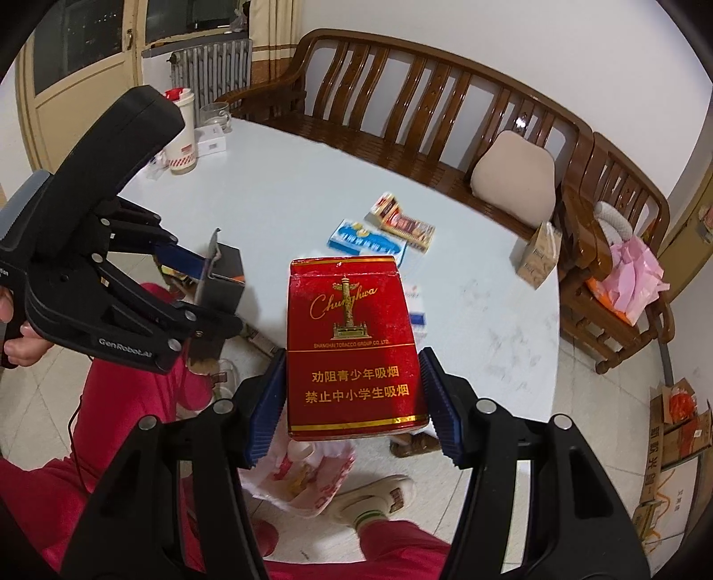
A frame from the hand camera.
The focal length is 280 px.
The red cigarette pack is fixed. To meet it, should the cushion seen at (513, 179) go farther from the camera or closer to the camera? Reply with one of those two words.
closer
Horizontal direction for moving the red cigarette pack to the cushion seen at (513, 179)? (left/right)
right
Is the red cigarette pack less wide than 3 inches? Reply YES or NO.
YES
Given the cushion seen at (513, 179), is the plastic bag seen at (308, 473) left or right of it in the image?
left
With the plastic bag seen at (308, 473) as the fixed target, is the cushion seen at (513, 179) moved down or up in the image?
down
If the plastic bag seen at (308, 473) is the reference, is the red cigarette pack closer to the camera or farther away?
closer
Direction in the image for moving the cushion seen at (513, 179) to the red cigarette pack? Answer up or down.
down
